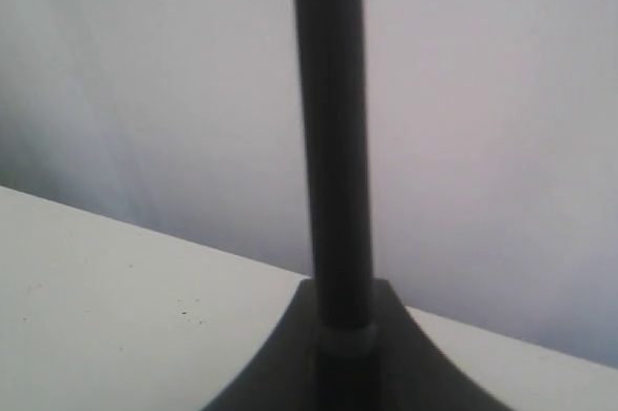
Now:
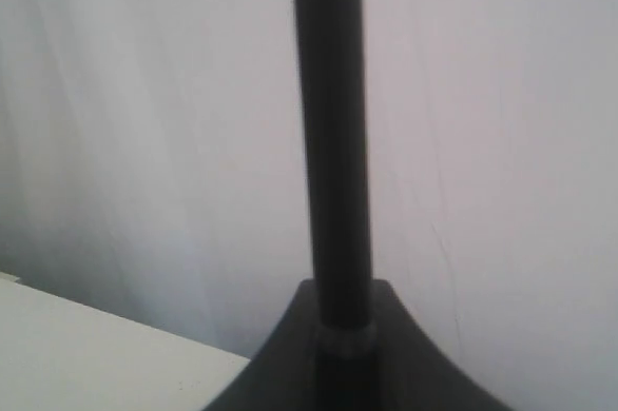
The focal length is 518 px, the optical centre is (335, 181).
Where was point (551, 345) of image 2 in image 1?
[436, 211]
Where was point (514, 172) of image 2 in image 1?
[407, 42]
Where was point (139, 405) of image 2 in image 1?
[40, 276]
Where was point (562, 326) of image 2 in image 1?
[447, 193]
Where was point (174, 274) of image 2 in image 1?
[80, 147]
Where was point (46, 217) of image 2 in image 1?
out of view
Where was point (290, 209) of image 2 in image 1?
[189, 79]
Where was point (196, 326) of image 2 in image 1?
[110, 198]
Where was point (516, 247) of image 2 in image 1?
[408, 119]
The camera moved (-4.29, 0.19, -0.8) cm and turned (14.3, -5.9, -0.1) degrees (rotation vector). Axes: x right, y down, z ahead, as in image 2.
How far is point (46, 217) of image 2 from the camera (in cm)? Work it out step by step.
Match in image 1: out of view, so can't triangulate
Depth by eye: about 92.5 cm
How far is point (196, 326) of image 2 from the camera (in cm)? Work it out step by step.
Match in image 1: (110, 198)
Lens distortion: small
With the camera's turn undone = (110, 198) rotated by (-14.3, 5.9, 0.1) degrees = (164, 328)
Disparity in x = 164 - 196 = -32 px
Pixels from centre = 164 - 335 = -171 px
Depth = (focal length * move right - pixels from centre * move ahead) / disparity = (518 * (-4.29) - (-171) * (-0.8)) / (-32) = (-2222.22 - 136.8) / (-32) = -2359.02 / (-32) = 73.7 cm
